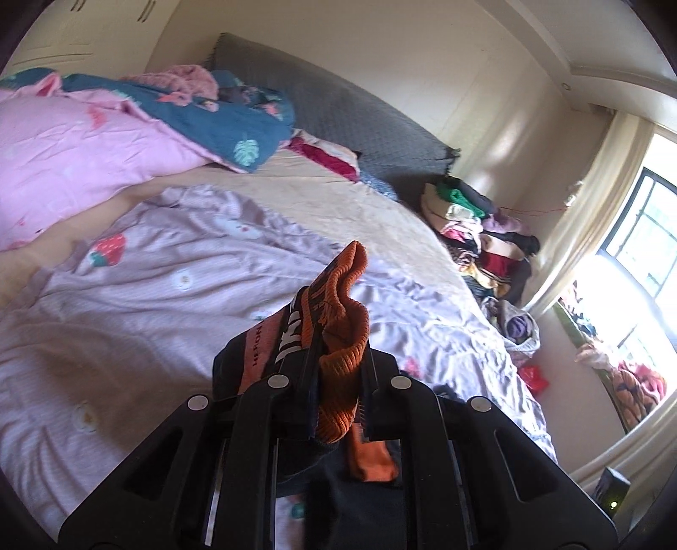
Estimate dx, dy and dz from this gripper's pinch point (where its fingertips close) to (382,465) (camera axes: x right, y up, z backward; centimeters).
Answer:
(5.6, -20.7, -12.2)

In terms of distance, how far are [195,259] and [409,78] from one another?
7.213ft

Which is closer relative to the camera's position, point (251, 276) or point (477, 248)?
point (251, 276)

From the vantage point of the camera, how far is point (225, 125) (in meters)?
0.662

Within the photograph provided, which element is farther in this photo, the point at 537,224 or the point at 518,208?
the point at 518,208

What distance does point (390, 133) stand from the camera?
5.777 feet

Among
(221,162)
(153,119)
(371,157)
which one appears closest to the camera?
(153,119)

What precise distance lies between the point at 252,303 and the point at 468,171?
242.8 cm

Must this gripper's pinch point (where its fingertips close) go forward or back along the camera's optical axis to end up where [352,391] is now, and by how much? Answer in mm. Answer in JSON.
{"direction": "back", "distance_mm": 46}

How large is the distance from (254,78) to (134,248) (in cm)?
176.2

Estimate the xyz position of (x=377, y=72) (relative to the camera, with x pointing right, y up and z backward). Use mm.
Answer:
(319, 1601, -1651)

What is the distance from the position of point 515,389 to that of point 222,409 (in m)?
0.837

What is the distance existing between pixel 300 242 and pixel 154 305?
1.097 feet

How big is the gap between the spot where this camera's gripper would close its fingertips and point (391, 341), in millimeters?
400

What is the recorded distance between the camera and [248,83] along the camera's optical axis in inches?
56.71

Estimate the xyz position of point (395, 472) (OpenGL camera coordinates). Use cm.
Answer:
(7.2, -25.2, -24.5)

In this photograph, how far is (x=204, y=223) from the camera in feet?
1.449

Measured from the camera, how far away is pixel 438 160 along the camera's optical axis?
1.867 metres

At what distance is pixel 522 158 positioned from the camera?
2009mm

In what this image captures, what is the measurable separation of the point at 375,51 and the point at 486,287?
6.783 ft

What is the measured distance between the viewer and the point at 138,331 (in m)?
0.237

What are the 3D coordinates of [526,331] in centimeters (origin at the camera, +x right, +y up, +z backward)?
(129.7, -42.1, -141.3)

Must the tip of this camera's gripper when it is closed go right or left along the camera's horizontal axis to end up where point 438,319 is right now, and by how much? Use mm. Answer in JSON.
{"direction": "right", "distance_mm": 284}

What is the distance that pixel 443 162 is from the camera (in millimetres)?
1875

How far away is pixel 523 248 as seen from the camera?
1749 mm

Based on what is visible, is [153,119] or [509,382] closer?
[153,119]

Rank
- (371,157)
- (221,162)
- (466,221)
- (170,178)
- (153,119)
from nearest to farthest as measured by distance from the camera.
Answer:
(153,119) → (170,178) → (221,162) → (466,221) → (371,157)
